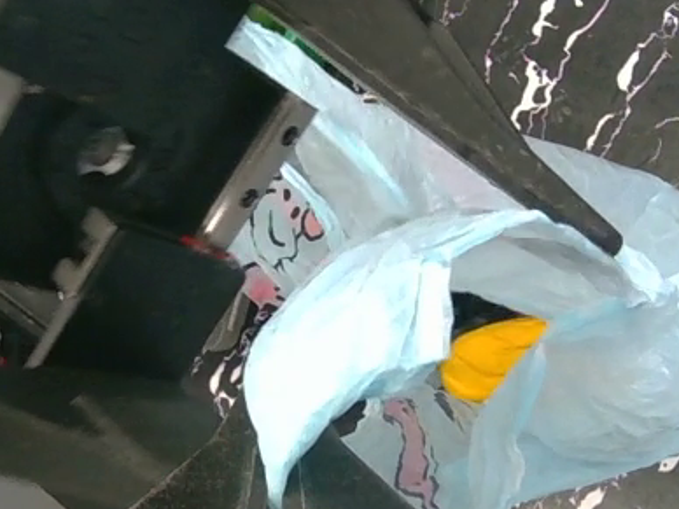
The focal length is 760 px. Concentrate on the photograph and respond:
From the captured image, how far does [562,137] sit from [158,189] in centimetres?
37.8

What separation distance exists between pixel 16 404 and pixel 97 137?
0.061 m

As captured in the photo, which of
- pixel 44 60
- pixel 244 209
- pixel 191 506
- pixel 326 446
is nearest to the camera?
pixel 191 506

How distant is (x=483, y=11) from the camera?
1.818 ft

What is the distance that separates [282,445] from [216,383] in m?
0.504

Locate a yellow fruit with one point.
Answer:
(492,359)

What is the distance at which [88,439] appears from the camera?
0.159 metres

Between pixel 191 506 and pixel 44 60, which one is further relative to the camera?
pixel 44 60

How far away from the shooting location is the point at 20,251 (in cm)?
17.0

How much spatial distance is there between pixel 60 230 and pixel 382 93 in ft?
0.268

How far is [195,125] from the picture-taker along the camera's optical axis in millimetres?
177

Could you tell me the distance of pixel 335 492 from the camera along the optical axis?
8.8 cm

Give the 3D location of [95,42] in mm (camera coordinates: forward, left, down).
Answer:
(144, 47, -40)

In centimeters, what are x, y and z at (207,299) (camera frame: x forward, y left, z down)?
(20.3, 3.6, 1.2)

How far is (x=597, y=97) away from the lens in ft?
1.652

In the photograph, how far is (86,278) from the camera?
175 mm

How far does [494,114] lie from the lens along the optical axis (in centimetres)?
15.4
